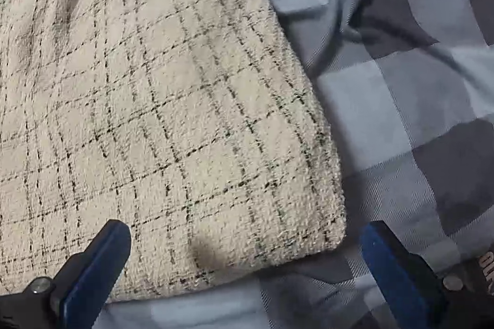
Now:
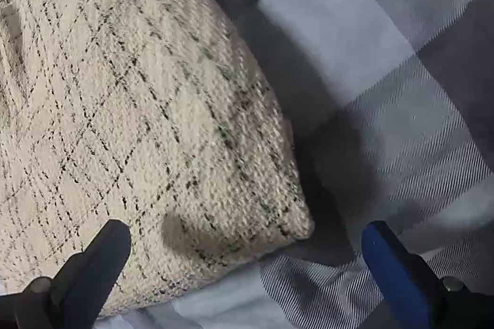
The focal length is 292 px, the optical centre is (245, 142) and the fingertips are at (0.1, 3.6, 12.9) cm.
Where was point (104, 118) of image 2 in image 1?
[177, 110]
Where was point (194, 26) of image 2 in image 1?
[290, 75]
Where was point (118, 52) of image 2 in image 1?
[211, 64]
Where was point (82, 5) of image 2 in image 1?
[178, 8]
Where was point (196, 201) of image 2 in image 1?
[272, 199]
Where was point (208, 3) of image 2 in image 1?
[299, 63]
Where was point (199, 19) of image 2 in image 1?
[294, 72]
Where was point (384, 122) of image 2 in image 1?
[381, 189]
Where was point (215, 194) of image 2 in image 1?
[291, 196]
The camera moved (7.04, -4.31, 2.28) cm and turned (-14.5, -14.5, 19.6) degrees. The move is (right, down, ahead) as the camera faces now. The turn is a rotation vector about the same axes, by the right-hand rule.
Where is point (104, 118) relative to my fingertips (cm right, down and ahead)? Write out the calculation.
In image 1: (177, 110)
Lens distortion: too large to triangulate
Estimated depth ≈ 16.2 cm
Right of the camera ≈ -8.6 cm
Down from the camera ≈ -1.5 cm
Offset = (right, down, depth) − fingertips = (-8.6, -1.5, 16.2) − (0.1, 3.6, 12.9) = (-8.7, -5.1, 3.3) cm
Is that point where the fingertips would close? no
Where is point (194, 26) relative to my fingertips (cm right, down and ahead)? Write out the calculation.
In image 1: (290, 75)
Lens distortion: small
Corrected for the turn = (290, 75) rotated by (14.5, 14.5, -19.6) degrees = (334, -44)
Disparity in x = 334 − 194 = 140 px
Pixels from centre = 334 − 245 = 89 px
Depth = (focal length × move right − pixels from centre × move ahead) ÷ disparity = (292 × 7.04 − 89 × 2.28) ÷ 140 = (2055.68 − 202.92) ÷ 140 = 1852.76 ÷ 140 = 13.2 cm
Right of the camera ≈ -2.5 cm
Down from the camera ≈ -5.7 cm
Offset = (right, down, depth) − fingertips = (-2.5, -5.7, 13.2) − (0.1, 3.6, 12.9) = (-2.6, -9.3, 0.3) cm
Is that point where the fingertips would close? no
